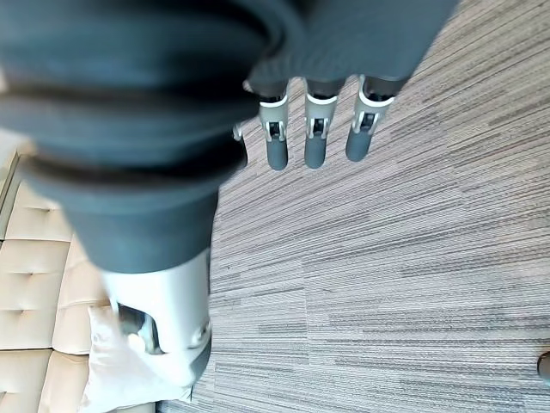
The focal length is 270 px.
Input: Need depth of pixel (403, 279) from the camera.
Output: 25.8 inches, roughly.
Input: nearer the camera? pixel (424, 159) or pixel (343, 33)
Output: Pixel (343, 33), I think.
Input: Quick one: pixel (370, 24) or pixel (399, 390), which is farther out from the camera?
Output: My answer is pixel (399, 390).
